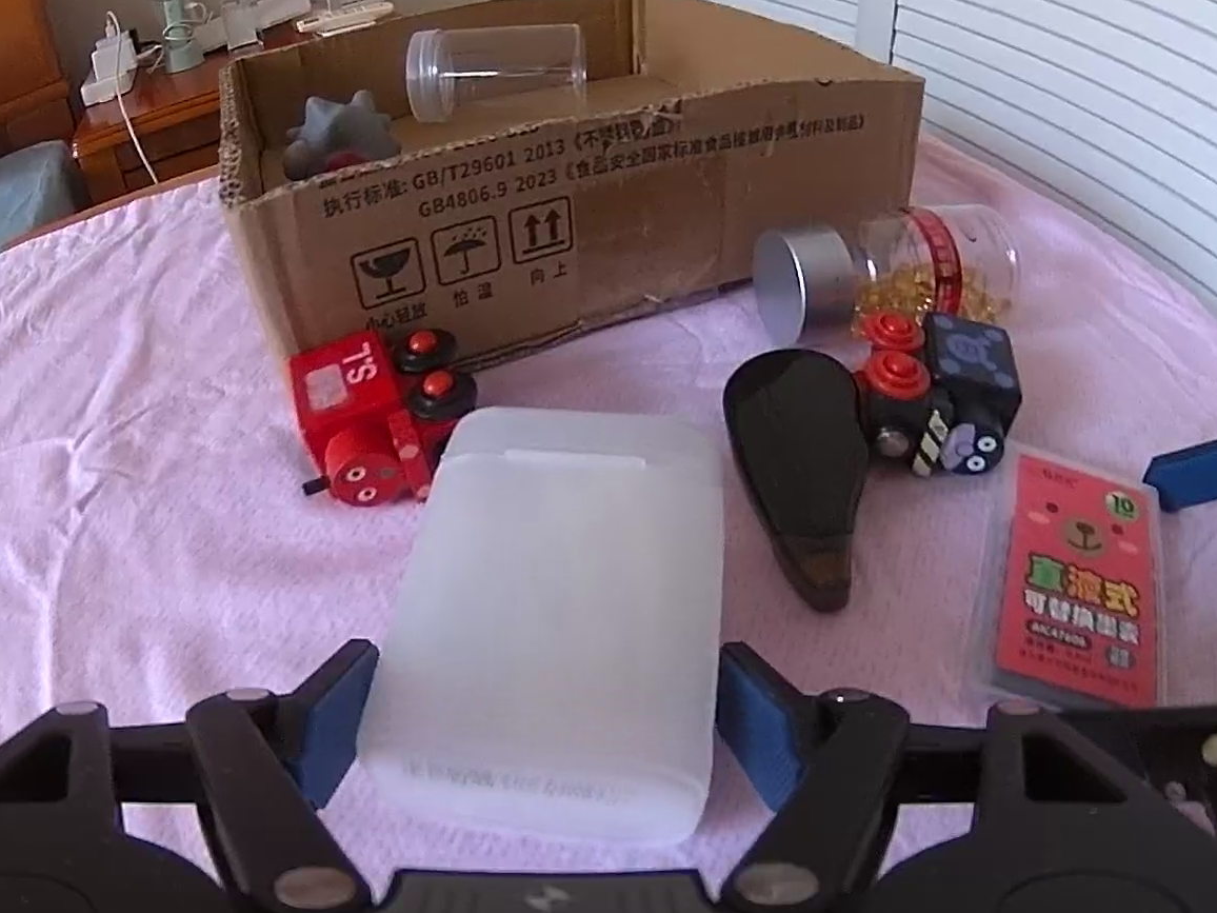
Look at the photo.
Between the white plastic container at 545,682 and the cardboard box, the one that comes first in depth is the white plastic container.
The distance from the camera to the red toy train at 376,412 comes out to eight inches.
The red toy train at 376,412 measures two inches across.
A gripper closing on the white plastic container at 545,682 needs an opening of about two inches.
